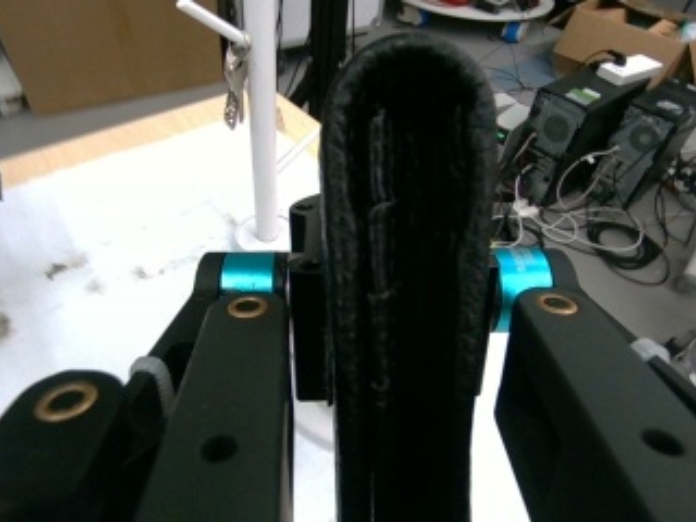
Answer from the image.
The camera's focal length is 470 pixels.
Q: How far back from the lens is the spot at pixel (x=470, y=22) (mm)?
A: 2836 mm
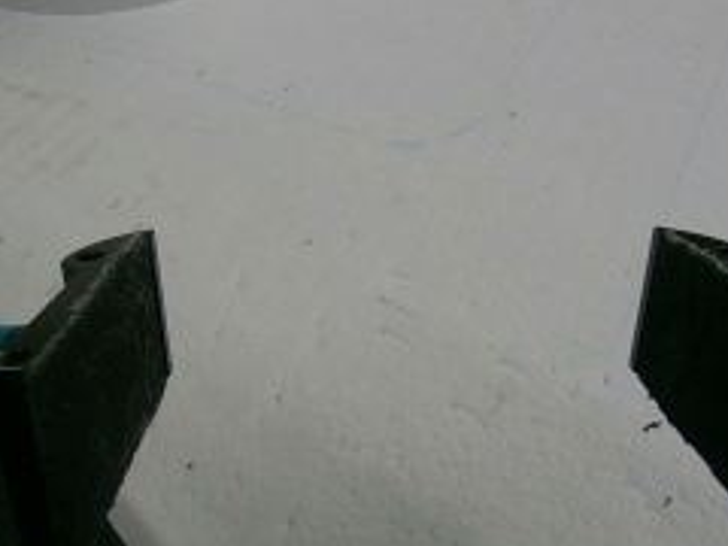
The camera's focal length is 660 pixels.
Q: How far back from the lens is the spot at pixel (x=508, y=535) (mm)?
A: 148 mm
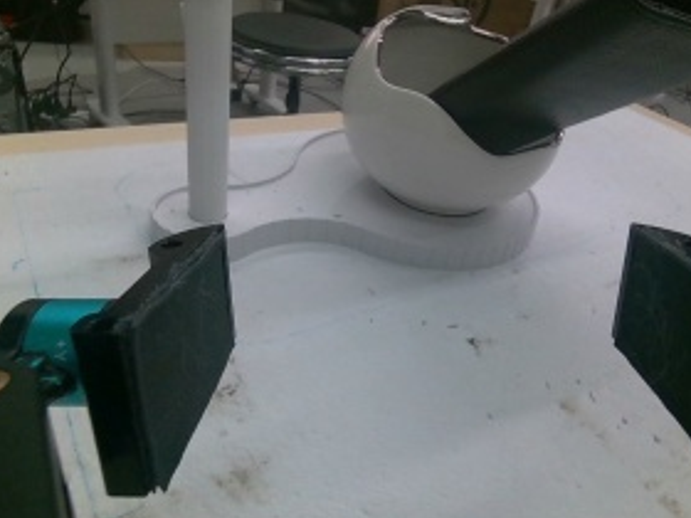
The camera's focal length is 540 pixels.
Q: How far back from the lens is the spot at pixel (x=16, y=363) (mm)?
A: 72 mm
